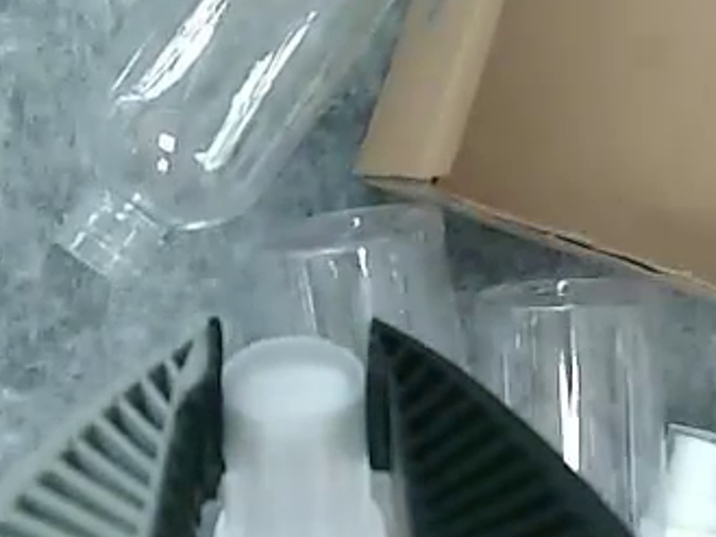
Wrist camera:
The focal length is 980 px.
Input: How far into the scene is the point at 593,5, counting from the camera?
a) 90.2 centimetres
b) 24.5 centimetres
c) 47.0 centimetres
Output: b
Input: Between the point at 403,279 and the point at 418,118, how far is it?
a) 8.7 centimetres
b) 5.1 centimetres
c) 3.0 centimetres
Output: b
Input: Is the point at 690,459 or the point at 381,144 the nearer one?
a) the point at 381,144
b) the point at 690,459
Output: a
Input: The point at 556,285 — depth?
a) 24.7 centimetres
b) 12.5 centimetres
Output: a
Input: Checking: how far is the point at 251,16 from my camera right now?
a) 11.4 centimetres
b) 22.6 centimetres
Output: b
